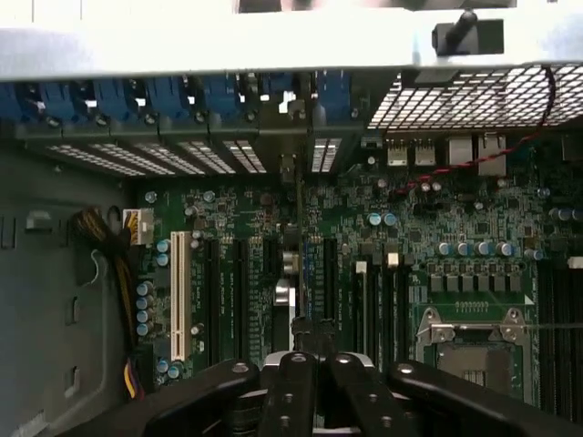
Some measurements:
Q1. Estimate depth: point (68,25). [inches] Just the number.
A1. 4.0

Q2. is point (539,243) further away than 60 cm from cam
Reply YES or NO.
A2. NO

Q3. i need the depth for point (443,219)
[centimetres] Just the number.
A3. 24.3

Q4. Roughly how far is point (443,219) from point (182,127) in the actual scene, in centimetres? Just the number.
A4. 18.1

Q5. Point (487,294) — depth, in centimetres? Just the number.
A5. 24.0

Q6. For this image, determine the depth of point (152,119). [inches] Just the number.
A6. 5.6

